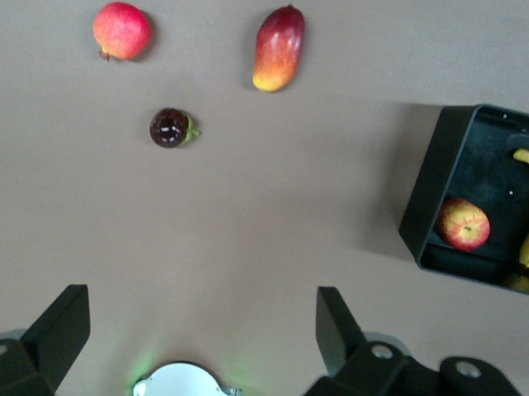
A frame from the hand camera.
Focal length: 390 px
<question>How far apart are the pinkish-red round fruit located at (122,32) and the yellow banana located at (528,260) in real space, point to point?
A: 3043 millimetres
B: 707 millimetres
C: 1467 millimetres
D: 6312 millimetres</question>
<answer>B: 707 millimetres</answer>
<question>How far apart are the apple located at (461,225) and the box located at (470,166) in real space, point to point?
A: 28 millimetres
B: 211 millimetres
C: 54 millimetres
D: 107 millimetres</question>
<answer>D: 107 millimetres</answer>
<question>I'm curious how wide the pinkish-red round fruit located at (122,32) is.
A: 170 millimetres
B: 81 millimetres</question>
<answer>B: 81 millimetres</answer>
